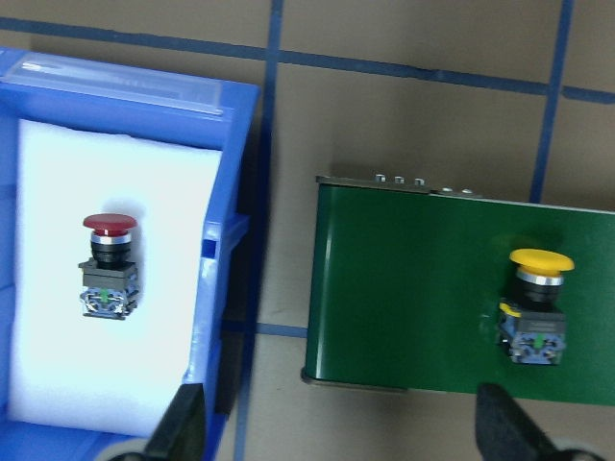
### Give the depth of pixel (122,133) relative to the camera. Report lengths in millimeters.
~354 millimeters.

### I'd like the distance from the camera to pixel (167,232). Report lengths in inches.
~14 inches.

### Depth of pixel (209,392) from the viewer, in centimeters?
~36 centimeters.

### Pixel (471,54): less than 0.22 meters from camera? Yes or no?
No.

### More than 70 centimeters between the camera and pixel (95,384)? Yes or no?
No.

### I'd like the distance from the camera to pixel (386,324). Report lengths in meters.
~0.34 meters.

